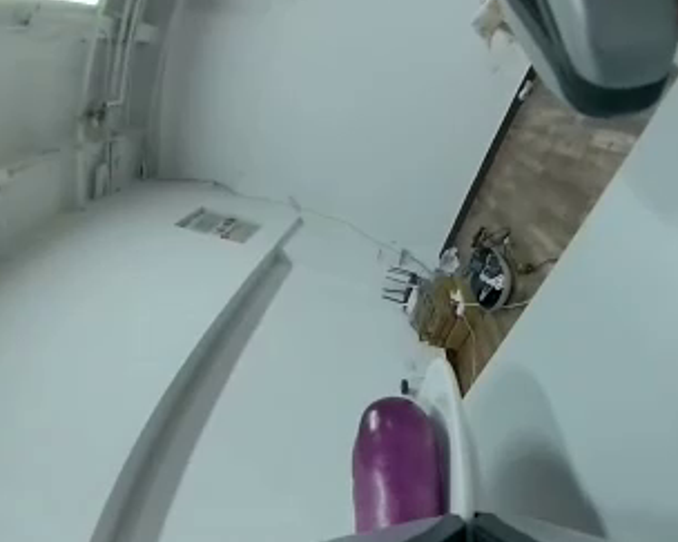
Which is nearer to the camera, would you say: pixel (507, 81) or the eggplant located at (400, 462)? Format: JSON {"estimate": "eggplant located at (400, 462)"}
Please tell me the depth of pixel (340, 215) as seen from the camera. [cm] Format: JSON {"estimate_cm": 331.7}
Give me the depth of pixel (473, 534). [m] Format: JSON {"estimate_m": 0.080}
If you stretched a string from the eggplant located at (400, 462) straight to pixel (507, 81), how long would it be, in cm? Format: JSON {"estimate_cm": 316.2}
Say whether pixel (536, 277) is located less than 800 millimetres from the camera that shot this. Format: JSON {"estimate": false}
